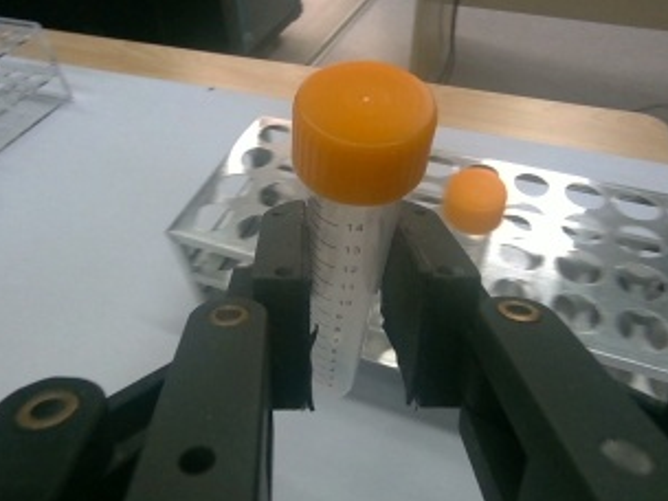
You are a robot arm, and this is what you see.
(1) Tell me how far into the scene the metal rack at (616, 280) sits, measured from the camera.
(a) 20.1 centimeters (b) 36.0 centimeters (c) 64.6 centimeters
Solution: (a)
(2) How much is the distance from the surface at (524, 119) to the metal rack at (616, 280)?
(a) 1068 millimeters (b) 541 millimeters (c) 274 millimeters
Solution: (c)
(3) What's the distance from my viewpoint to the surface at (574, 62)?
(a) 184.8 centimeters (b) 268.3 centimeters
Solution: (a)
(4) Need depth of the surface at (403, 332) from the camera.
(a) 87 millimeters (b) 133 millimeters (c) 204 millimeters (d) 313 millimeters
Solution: (a)
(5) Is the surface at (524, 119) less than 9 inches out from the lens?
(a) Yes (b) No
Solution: (b)
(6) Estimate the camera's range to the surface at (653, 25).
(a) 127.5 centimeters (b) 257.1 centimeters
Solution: (a)
